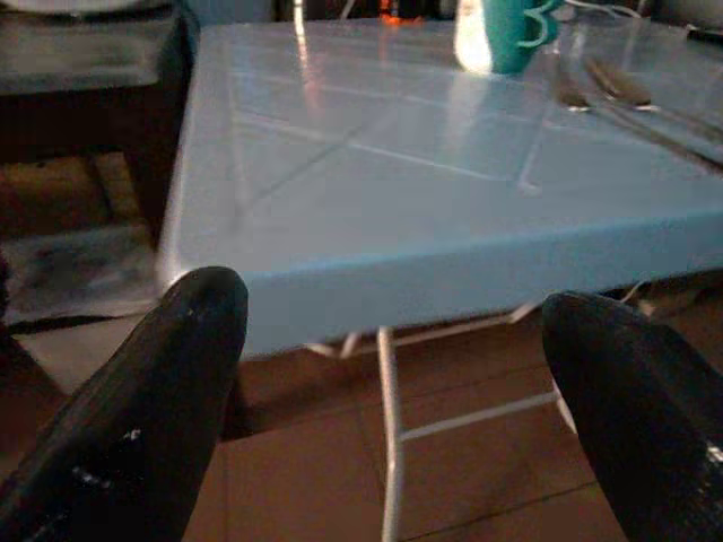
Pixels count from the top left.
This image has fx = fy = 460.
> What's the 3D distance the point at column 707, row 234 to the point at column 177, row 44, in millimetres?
around 700 millimetres
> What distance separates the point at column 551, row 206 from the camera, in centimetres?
around 20.6 centimetres
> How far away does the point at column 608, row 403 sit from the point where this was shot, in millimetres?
around 76 millimetres
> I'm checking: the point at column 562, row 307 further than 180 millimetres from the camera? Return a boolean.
false
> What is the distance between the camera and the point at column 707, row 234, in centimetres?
around 21.6 centimetres
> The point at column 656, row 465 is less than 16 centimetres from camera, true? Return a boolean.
true
